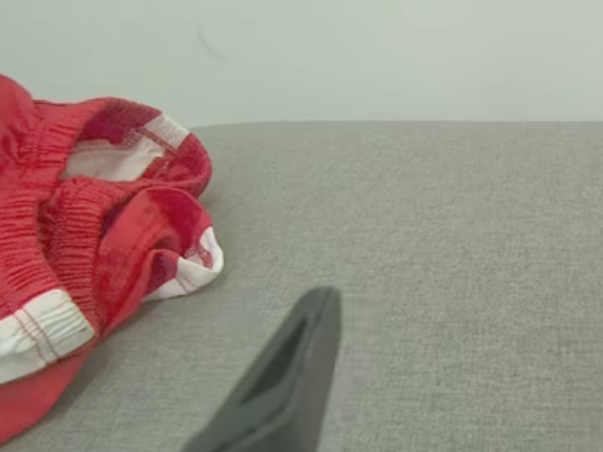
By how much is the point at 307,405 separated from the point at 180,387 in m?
0.20

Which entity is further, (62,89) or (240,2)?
(62,89)

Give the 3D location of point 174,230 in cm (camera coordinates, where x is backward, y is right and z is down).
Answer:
(-34.2, -5.6, 0.3)

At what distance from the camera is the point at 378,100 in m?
0.66

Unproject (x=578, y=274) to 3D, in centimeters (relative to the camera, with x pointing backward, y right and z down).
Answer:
(-28.0, 11.8, 2.0)

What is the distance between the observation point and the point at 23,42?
0.75m

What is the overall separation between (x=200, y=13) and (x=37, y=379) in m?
0.48

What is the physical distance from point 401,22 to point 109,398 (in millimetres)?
454

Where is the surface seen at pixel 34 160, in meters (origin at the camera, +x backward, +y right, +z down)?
(-0.343, -0.115, -0.028)

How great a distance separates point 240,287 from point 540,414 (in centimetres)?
15.3

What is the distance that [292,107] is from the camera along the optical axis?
69.4cm

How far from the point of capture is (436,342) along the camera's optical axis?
263 millimetres

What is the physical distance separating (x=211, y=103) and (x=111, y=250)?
41.9 centimetres

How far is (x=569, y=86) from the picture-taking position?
23.66 inches

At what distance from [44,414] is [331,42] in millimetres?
459

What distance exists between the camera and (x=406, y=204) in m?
0.37

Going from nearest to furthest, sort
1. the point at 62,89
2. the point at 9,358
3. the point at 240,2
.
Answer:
the point at 9,358 < the point at 240,2 < the point at 62,89

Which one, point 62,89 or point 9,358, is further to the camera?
point 62,89

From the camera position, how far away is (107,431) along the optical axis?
268 millimetres

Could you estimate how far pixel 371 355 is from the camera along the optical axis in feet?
0.88

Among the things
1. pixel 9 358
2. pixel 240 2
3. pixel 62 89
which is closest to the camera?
pixel 9 358

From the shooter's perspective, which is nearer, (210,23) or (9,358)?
(9,358)

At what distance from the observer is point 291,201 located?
0.40 m
